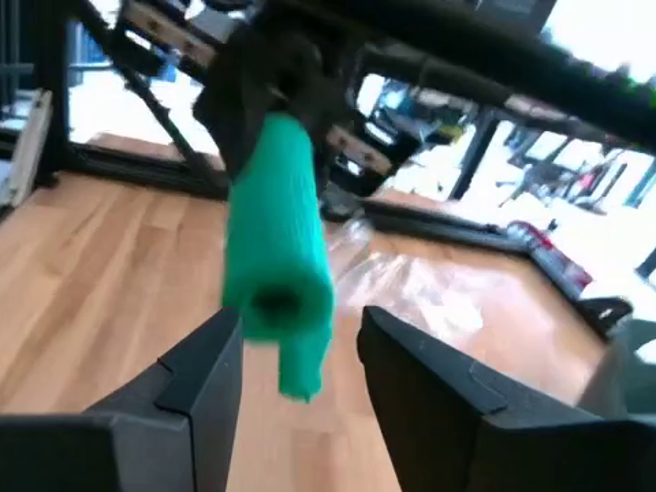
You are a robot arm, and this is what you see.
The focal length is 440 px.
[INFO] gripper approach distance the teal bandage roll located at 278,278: 2.1 cm
